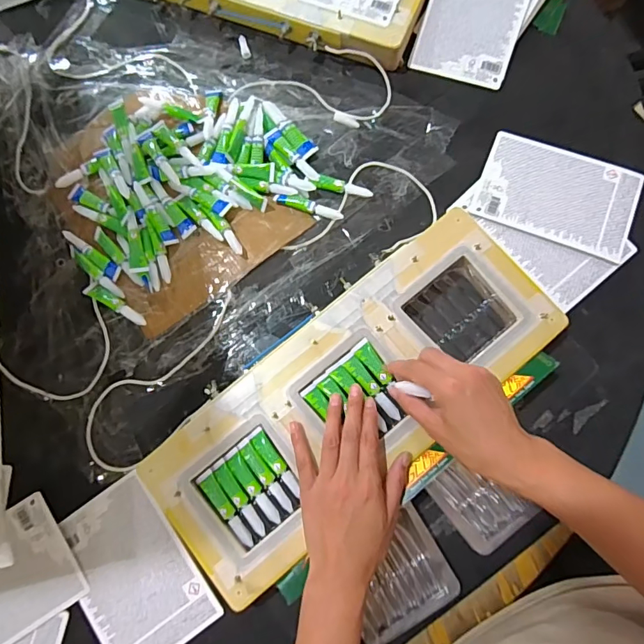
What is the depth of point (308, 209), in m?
0.520
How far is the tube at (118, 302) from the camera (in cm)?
51.5
